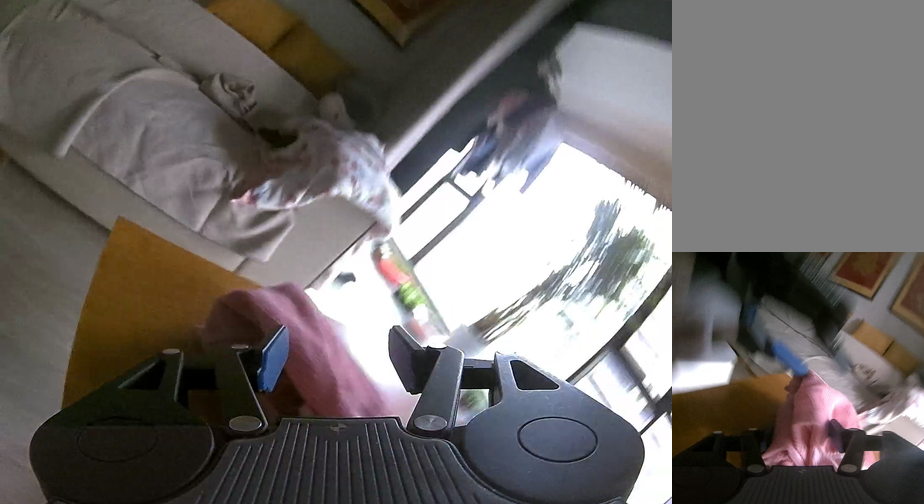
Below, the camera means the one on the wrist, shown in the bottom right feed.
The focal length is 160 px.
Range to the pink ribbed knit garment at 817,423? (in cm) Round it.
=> 13 centimeters.
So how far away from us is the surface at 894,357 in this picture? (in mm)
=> 1286 millimeters.
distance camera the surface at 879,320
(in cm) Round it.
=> 145 centimeters.
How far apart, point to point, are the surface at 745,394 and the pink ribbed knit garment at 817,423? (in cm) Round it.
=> 16 centimeters.
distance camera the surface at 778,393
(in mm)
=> 306 millimeters.
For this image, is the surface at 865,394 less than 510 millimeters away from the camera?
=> No.
